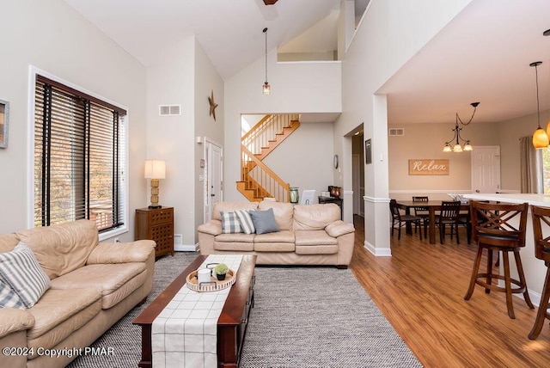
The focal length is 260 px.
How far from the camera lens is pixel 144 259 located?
8.54ft

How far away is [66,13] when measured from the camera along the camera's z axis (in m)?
3.10

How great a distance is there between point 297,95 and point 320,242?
14.4 ft

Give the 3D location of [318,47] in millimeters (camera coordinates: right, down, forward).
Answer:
(1505, -4723, 9141)

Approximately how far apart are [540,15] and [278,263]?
3.80m

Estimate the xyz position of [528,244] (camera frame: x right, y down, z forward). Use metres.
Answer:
(2.60, 0.62, 2.71)

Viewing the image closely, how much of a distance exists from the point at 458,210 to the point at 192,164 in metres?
5.29

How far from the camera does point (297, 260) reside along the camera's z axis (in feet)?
12.3

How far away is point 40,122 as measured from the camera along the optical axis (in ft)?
9.18

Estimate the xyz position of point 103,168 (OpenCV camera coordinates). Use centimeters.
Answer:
(-249, -23, 383)

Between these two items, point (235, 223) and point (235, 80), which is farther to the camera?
point (235, 80)

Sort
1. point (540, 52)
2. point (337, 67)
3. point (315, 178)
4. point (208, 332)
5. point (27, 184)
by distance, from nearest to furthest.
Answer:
point (208, 332)
point (27, 184)
point (540, 52)
point (337, 67)
point (315, 178)

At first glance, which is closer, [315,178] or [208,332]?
[208,332]

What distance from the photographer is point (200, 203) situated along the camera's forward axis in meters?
5.07

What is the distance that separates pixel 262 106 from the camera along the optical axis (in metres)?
6.79

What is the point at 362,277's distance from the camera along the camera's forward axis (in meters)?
3.48

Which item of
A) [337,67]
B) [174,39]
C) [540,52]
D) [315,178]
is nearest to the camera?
[540,52]

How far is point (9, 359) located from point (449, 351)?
274 cm

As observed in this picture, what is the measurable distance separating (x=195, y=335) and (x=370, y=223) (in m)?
3.93

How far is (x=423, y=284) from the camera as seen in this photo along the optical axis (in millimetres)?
3221

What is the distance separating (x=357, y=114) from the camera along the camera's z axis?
5.51 meters

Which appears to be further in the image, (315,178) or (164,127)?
(315,178)

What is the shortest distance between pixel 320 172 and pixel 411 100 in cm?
365
